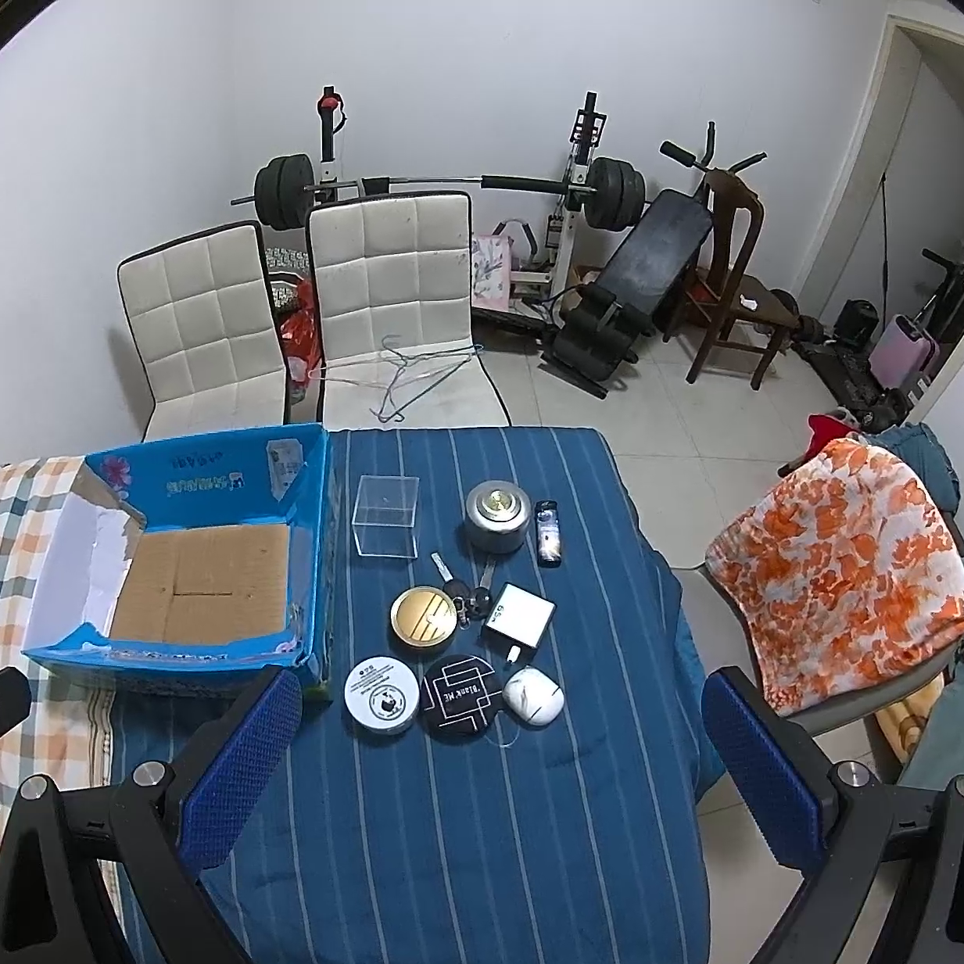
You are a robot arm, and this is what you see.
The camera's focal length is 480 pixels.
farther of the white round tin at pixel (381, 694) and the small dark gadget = the small dark gadget
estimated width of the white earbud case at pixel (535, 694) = 56 mm
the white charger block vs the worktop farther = the white charger block
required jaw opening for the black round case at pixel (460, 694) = 70 mm
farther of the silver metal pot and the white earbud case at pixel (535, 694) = the silver metal pot
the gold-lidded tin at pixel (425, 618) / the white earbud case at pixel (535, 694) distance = 124 mm
